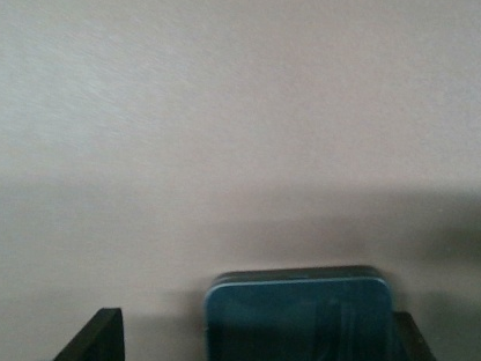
> Compared with the jaws, is the phone at [297, 343] on the left or the right?
right
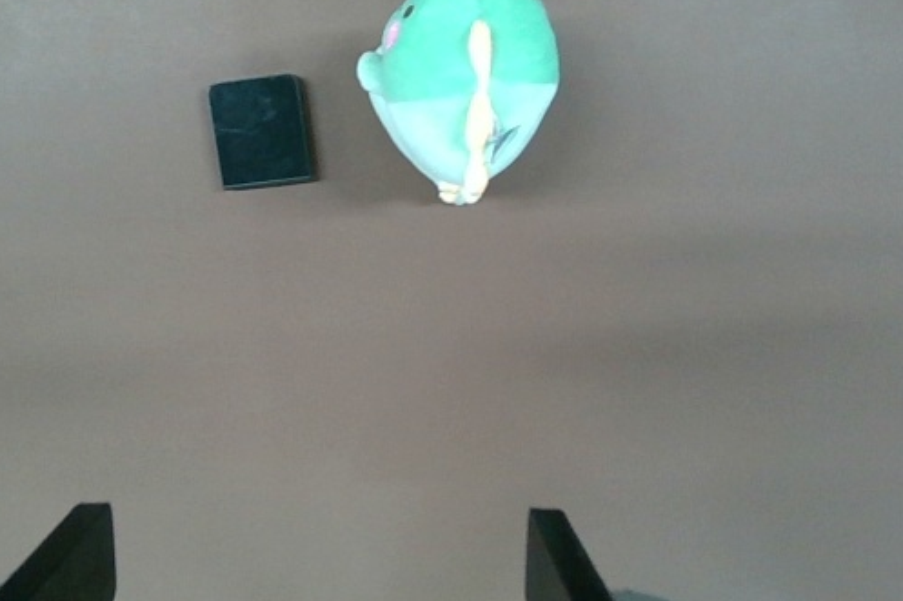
> Compared with the jaws, is the plush on the left or the right?
right
